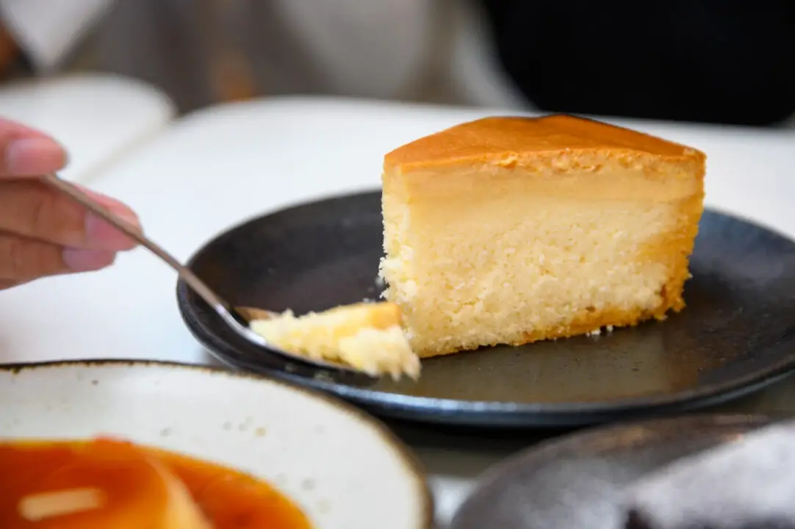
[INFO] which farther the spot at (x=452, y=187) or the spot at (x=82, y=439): the spot at (x=452, y=187)
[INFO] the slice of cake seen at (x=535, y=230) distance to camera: 13.2 in
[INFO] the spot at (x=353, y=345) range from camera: 11.8 in
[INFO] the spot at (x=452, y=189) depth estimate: 12.8 in
